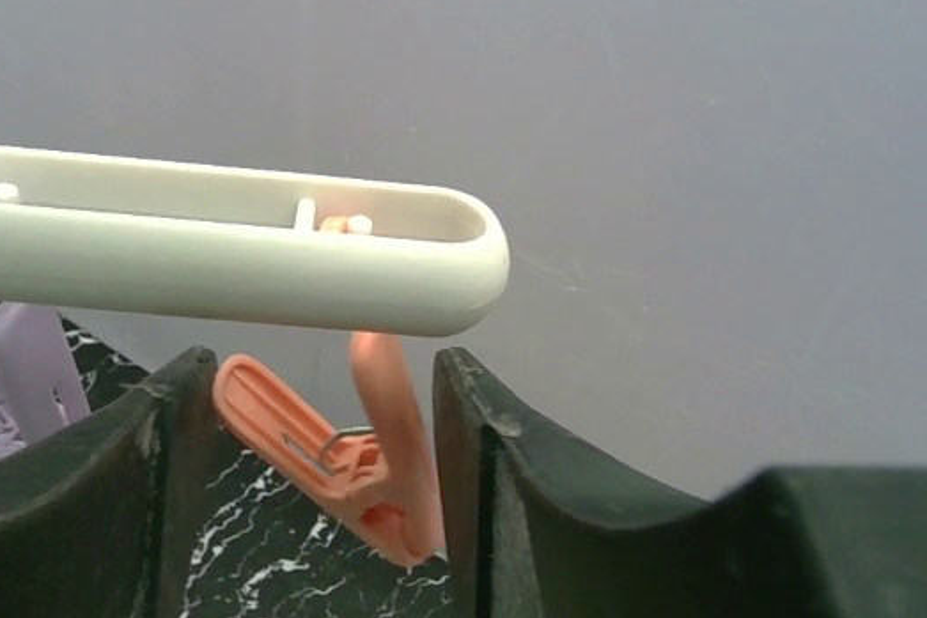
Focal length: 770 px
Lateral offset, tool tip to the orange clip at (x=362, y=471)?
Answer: Right: 8 mm
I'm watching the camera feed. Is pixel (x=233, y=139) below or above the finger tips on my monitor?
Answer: Above
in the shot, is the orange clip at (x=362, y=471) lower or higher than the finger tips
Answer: Lower
